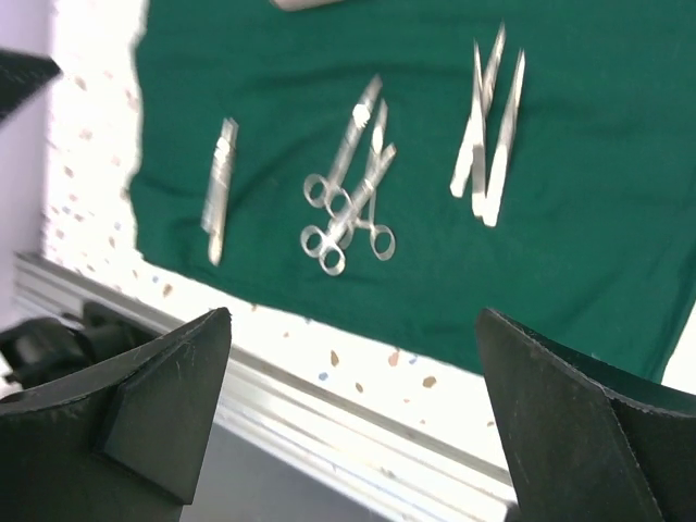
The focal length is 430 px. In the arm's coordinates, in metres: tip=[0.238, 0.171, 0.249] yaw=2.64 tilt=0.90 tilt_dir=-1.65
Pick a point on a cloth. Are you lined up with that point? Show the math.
Cloth: at (585, 260)
Going straight down, the gripper lands at: (485, 268)
Error right in the picture ~ 0.076 m
Error up in the picture ~ 0.010 m
Picture right, in the arm's axes = (cos(yaw), sin(yaw)) = (cos(2.64), sin(2.64)) = (-0.877, 0.481)
Picture up, in the arm's axes = (-sin(yaw), cos(yaw)) = (-0.481, -0.877)
Move = error right * picture right + error up * picture up = 0.076 * (-0.877, 0.481) + 0.010 * (-0.481, -0.877) = (-0.071, 0.028) m
New position = tip + move = (0.238, 0.171) + (-0.071, 0.028) = (0.167, 0.199) m
Distance to move = sqrt((-0.071)**2 + 0.028**2) = 0.076 m
Lined up (within 0.02 m)? 0.076 >= 0.02, so no
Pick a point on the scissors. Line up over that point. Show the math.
Scissors: at (330, 184)
Going straight down, the gripper lands at: (485, 268)
Error right in the picture ~ -0.150 m
Error up in the picture ~ 0.078 m
Picture right, in the arm's axes = (cos(yaw), sin(yaw)) = (cos(2.64), sin(2.64)) = (-0.877, 0.481)
Picture up, in the arm's axes = (-sin(yaw), cos(yaw)) = (-0.481, -0.877)
Move = error right * picture right + error up * picture up = -0.150 * (-0.877, 0.481) + 0.078 * (-0.481, -0.877) = (0.094, -0.141) m
New position = tip + move = (0.238, 0.171) + (0.094, -0.141) = (0.332, 0.030) m
Distance to move = sqrt(0.094**2 + (-0.141)**2) = 0.169 m
Lined up before moving (within 0.02 m)? 0.169 >= 0.02, so no
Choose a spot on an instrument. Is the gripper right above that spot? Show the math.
Instrument: at (346, 218)
Going straight down, the gripper lands at: (485, 268)
Error right in the picture ~ -0.132 m
Error up in the picture ~ 0.045 m
Picture right, in the arm's axes = (cos(yaw), sin(yaw)) = (cos(2.64), sin(2.64)) = (-0.877, 0.481)
Picture up, in the arm's axes = (-sin(yaw), cos(yaw)) = (-0.481, -0.877)
Move = error right * picture right + error up * picture up = -0.132 * (-0.877, 0.481) + 0.045 * (-0.481, -0.877) = (0.094, -0.103) m
New position = tip + move = (0.238, 0.171) + (0.094, -0.103) = (0.332, 0.068) m
Distance to move = sqrt(0.094**2 + (-0.103)**2) = 0.139 m
Lined up (within 0.02 m)? 0.139 >= 0.02, so no
